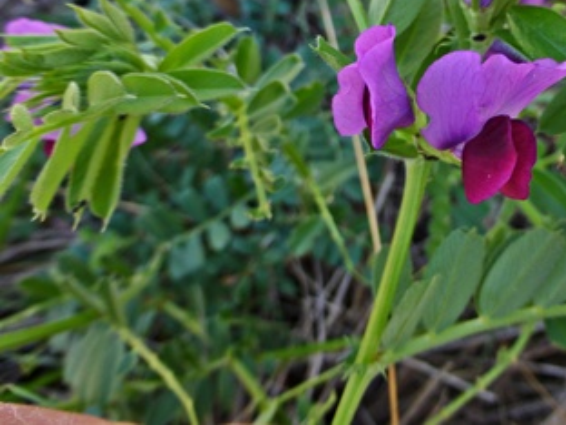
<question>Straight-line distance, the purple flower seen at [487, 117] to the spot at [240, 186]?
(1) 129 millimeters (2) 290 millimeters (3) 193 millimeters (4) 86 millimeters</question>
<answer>(1)</answer>
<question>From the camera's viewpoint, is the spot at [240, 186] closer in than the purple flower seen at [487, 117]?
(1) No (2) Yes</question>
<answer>(1)</answer>
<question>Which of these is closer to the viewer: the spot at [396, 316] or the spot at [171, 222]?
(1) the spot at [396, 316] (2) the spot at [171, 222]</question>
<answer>(1)</answer>
